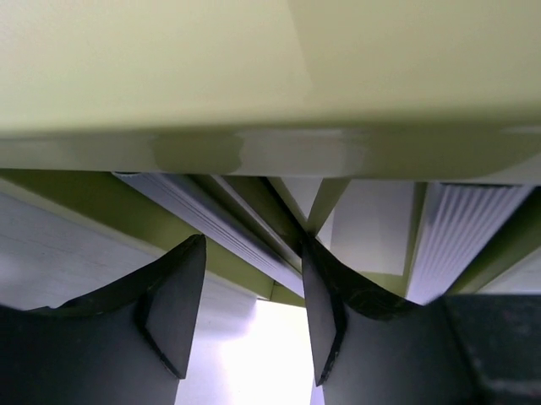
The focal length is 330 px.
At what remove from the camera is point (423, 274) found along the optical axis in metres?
0.114

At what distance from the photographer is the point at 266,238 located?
0.412 ft

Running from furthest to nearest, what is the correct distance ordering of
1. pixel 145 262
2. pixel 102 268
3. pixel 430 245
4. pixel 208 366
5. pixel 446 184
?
pixel 208 366
pixel 145 262
pixel 102 268
pixel 430 245
pixel 446 184

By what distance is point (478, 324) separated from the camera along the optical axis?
0.032m

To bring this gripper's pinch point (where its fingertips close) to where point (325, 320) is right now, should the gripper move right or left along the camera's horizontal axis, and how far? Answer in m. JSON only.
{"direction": "right", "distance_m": 0.021}

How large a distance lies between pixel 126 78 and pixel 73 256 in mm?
108

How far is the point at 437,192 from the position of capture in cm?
6.0

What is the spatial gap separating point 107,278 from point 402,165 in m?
0.144

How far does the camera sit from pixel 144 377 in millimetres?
77

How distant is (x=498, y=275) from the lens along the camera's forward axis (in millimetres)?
93

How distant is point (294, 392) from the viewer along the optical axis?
45.8 centimetres

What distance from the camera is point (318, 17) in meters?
0.043

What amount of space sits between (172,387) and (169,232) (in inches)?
3.10

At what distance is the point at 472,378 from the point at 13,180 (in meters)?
0.120

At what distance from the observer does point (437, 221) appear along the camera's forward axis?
7.2 cm

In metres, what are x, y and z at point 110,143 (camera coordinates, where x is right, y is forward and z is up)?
(-0.027, 0.058, 0.011)

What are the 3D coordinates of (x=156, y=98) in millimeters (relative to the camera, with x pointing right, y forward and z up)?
(-16, 50, 16)

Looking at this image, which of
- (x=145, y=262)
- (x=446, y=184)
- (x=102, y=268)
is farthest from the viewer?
(x=145, y=262)

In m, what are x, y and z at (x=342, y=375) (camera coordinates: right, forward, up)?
(0.017, 0.072, -0.037)

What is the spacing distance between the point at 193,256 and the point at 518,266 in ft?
0.325

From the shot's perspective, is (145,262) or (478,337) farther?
(145,262)

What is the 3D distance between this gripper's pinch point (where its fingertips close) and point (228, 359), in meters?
0.163

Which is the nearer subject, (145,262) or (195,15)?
(195,15)

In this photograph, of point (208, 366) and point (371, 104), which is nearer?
point (371, 104)

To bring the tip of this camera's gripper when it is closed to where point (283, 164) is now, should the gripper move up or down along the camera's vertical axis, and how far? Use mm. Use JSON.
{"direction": "up", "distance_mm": 24}

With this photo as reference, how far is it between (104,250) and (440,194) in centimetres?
14.0

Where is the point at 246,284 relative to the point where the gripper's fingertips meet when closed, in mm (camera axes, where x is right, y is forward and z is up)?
(-8, 106, -44)
